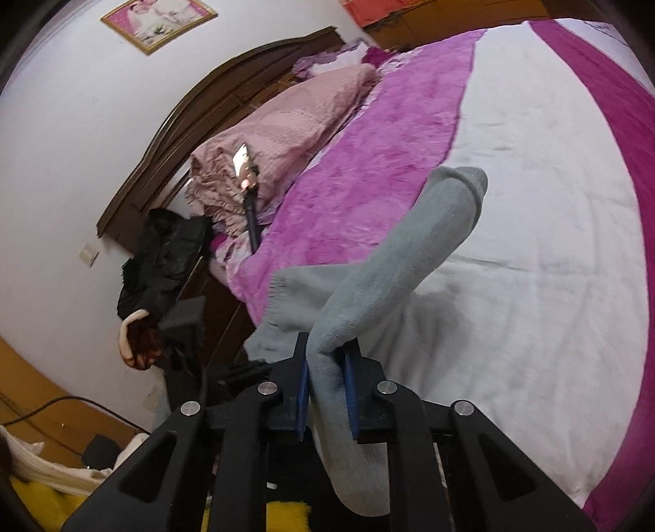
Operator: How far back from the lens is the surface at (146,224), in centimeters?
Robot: around 80 cm
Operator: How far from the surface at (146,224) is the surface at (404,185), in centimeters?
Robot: around 96 cm
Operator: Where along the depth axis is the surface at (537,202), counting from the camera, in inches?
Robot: around 7 in
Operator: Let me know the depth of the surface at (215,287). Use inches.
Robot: around 33 in
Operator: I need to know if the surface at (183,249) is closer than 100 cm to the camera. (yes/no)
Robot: yes
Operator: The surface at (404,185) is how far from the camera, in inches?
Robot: around 13 in
